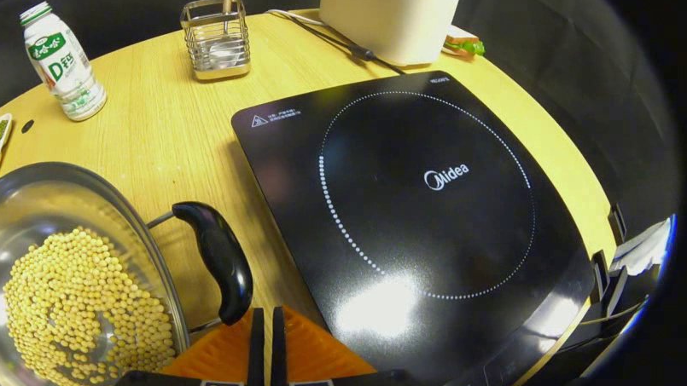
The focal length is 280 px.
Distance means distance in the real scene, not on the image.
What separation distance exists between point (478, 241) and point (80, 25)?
29.42 inches

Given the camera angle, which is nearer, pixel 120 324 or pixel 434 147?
pixel 120 324

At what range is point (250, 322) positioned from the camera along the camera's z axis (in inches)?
4.42

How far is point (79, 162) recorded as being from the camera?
19.3cm

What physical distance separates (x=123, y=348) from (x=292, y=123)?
23.8 cm

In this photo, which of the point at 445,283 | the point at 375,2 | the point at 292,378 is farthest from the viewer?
the point at 375,2

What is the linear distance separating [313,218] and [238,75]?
26.2 cm

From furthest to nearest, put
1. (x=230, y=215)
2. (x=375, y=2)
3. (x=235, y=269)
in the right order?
(x=375, y=2), (x=230, y=215), (x=235, y=269)

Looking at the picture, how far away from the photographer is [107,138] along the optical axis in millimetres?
218

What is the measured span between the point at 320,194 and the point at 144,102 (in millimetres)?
273

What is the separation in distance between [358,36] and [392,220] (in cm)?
34.5

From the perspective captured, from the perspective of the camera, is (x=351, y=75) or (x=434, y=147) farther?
(x=351, y=75)

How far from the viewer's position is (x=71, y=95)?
18.2cm

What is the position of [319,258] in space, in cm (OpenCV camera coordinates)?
(-1.3, 4.3, 15.4)

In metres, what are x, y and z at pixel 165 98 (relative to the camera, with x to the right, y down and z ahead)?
(-0.212, -0.136, 0.265)

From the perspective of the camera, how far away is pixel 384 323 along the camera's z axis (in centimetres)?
14.2

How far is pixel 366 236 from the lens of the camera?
16.6cm

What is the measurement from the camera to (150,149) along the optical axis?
8.75 inches

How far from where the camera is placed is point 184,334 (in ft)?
0.345

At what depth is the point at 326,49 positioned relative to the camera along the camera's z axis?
36.8 centimetres

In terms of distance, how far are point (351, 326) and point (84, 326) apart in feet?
0.658

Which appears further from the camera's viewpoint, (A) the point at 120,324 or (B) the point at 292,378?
(A) the point at 120,324

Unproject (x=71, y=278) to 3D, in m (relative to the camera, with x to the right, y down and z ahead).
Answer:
(-0.212, 0.086, 0.128)
